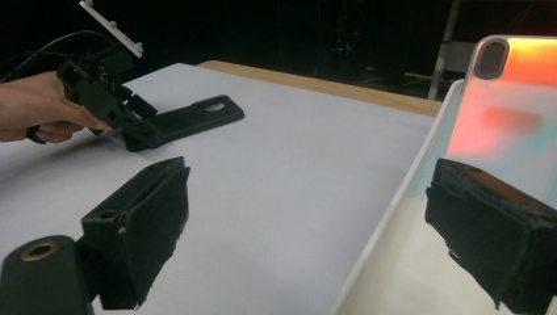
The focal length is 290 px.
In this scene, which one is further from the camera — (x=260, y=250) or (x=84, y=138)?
(x=84, y=138)

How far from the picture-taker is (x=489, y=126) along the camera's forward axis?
24.7 centimetres

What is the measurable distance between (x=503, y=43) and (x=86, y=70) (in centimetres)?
39.2

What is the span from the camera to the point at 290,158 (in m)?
0.331

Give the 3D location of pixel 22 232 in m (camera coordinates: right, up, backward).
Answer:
(-0.239, -0.071, -0.266)

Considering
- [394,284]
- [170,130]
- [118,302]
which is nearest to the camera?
[118,302]

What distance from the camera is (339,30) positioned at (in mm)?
1871

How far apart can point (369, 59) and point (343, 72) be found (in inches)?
12.55

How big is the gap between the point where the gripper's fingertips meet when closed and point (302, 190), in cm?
17.6

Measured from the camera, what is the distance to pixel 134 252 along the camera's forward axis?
65mm

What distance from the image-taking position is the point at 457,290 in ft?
0.626

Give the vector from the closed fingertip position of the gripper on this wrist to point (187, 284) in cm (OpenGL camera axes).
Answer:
(-7.7, -8.9, -10.1)

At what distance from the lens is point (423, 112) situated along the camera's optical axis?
0.435m

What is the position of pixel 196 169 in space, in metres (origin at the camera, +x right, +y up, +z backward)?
(-0.092, -0.015, -0.325)

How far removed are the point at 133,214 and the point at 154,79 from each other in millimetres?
591

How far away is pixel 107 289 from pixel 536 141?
31.2 cm

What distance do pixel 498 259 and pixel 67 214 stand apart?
33.8 centimetres

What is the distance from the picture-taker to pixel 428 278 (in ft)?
0.653

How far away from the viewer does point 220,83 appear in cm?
54.0

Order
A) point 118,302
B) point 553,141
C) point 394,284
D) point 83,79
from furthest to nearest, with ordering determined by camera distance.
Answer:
point 83,79 > point 553,141 > point 394,284 > point 118,302

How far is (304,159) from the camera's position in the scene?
0.327 m

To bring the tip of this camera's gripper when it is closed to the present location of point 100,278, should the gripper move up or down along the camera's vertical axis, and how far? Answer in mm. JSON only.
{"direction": "down", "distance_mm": 21}

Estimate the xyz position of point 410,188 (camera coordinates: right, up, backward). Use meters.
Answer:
(0.074, -0.018, -0.160)

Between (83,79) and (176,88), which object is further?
(176,88)

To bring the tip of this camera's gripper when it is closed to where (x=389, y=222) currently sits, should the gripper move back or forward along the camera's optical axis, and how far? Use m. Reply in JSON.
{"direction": "forward", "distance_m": 0.021}

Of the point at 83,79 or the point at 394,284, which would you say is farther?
the point at 83,79

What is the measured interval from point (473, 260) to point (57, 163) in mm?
434
